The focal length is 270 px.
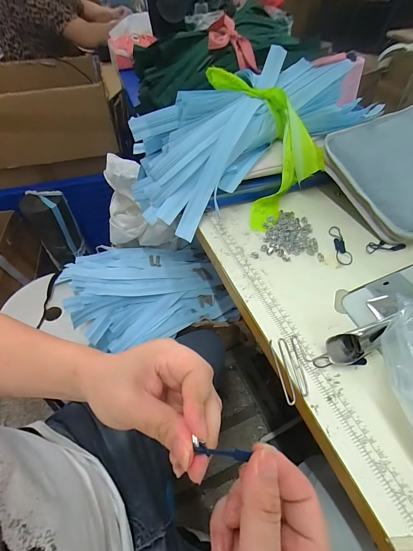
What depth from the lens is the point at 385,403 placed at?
32.0 cm

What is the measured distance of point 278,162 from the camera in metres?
0.517

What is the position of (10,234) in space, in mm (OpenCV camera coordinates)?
(-683, -142, 956)

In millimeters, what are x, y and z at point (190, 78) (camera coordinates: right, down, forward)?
(-36, -443, 618)

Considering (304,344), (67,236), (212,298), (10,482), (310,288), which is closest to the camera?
(10,482)

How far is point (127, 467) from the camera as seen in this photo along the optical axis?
396 millimetres

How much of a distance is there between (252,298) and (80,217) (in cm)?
93.8

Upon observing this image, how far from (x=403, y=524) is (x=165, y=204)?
496 millimetres

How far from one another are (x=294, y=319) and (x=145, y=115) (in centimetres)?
42.0

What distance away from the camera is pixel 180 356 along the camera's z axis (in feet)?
0.694

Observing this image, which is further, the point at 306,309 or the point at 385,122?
the point at 385,122

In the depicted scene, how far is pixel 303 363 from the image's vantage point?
1.126ft

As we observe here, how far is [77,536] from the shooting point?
0.865ft

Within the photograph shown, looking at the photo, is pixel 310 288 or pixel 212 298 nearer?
pixel 310 288

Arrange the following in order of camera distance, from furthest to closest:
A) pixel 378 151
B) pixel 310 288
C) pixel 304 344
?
1. pixel 378 151
2. pixel 310 288
3. pixel 304 344

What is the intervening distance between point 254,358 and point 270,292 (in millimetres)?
708

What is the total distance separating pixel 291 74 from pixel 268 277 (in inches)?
16.89

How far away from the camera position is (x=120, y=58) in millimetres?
897

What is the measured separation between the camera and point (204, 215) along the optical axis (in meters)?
0.515

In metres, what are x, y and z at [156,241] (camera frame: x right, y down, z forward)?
(-0.123, -0.084, 0.671)

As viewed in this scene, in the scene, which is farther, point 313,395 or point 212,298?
point 212,298

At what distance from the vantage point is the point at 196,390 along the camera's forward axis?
0.633ft

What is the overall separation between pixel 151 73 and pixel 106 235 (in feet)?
2.299
